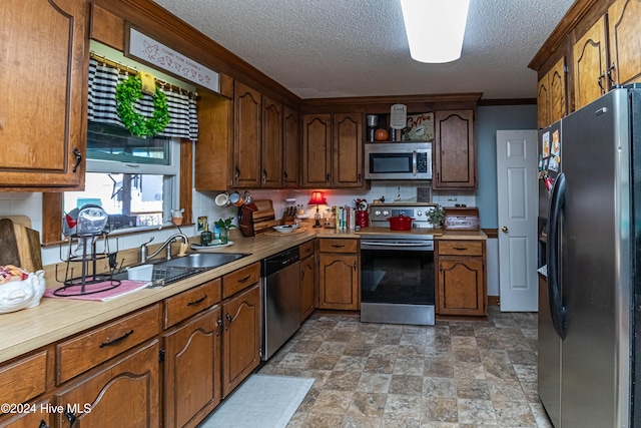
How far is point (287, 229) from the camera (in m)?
4.168
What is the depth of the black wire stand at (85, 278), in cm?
183.7
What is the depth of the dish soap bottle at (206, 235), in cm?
306.6
